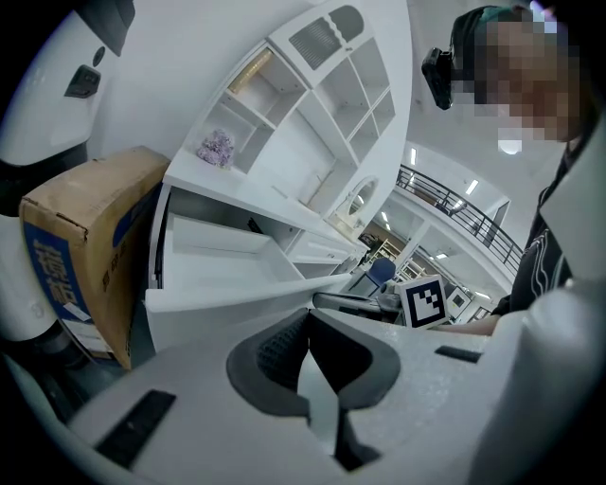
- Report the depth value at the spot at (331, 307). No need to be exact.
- 20 cm
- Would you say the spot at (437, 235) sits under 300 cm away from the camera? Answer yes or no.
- No
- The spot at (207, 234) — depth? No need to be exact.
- 35 cm
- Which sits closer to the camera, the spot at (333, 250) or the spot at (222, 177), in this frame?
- The spot at (222, 177)
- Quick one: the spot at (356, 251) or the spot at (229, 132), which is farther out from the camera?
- The spot at (356, 251)
